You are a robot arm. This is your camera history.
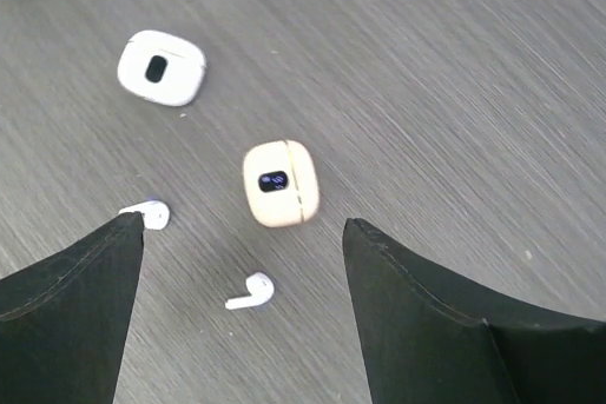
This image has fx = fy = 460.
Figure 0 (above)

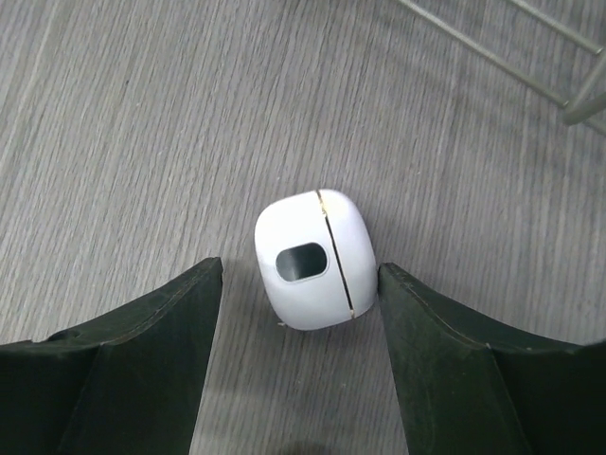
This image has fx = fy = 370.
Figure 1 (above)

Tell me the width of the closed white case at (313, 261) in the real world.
approx. 0.043 m
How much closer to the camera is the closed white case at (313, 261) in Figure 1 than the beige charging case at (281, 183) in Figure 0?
0.141 m
